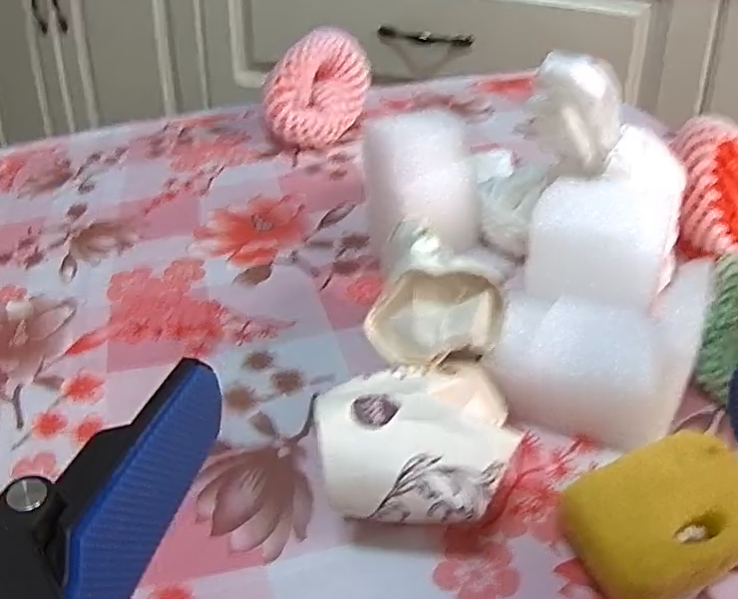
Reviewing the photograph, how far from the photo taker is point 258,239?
0.36 meters

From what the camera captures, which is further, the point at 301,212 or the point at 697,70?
the point at 697,70

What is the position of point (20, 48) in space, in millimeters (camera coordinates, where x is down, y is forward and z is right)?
(-471, 1057, -752)

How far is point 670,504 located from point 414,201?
18.3 cm

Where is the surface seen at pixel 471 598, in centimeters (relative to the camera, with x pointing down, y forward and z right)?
(10.4, 19.3, 3.0)

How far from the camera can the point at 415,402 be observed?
0.20 meters

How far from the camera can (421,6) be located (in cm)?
71.6

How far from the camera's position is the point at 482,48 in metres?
0.72

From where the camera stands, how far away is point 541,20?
66.6 cm

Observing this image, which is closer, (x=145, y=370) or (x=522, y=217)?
(x=145, y=370)

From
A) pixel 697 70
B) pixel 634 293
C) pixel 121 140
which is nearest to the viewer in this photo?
pixel 634 293

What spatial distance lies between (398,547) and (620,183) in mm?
190

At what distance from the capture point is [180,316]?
31.0 cm

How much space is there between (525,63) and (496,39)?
4.8cm

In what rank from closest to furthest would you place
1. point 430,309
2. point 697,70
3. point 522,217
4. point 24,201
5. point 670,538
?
1. point 670,538
2. point 430,309
3. point 522,217
4. point 24,201
5. point 697,70

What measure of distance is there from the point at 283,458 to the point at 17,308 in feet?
0.62

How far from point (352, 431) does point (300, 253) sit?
17.5 centimetres

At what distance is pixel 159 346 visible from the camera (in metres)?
0.29

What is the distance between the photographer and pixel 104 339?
29.6cm

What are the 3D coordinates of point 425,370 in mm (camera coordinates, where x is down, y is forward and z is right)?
(26, 221, 20)

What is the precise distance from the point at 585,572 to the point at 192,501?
0.15m

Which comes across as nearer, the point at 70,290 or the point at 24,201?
the point at 70,290

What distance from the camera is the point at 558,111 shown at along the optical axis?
0.880ft
